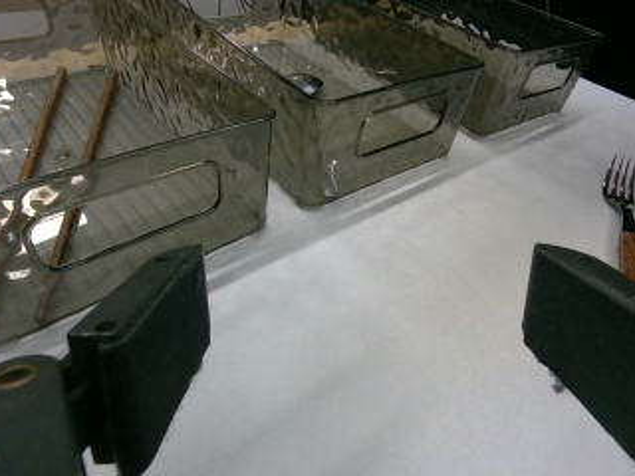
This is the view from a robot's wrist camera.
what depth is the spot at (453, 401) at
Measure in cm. about 19.5 centimetres
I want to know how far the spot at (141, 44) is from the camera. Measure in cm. about 30.8 centimetres
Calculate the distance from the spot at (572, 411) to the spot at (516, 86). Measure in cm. about 26.6 centimetres
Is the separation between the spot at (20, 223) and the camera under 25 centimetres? yes
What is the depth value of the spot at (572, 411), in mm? about 197 millimetres
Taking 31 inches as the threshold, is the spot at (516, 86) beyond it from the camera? no
